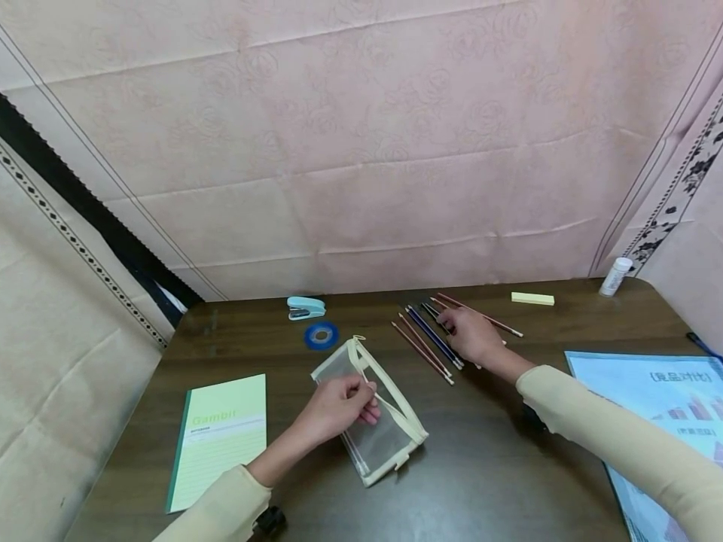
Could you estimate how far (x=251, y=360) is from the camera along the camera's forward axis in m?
0.685

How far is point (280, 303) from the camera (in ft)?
2.669

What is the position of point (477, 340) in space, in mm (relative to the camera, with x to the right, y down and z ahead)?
(183, 123, 571)

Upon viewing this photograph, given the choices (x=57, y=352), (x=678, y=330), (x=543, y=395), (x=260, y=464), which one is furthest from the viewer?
(x=678, y=330)

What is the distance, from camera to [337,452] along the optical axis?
1.788 feet

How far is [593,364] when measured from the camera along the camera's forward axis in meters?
0.610

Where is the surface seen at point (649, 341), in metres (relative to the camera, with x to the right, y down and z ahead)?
(0.509, 0.137, 0.646)

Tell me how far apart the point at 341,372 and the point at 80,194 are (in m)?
0.525

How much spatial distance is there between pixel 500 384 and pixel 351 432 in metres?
0.264

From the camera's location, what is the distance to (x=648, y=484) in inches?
14.69

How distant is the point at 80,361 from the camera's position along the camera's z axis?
57.7cm

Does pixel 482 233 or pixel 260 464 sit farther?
pixel 482 233

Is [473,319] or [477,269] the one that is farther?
[477,269]

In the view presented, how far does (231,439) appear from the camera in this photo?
573 mm

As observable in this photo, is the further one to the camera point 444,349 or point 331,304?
point 331,304

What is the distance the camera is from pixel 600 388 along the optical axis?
574mm

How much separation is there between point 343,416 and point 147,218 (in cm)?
48.0

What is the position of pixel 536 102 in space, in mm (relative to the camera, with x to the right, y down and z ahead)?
(226, -242, 469)

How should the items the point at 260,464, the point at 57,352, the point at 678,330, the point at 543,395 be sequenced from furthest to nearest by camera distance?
the point at 678,330, the point at 57,352, the point at 543,395, the point at 260,464

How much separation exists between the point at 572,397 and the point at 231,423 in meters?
0.513

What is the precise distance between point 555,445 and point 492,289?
34.0cm

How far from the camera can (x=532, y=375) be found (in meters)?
0.485

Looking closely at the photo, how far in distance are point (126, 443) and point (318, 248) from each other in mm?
487
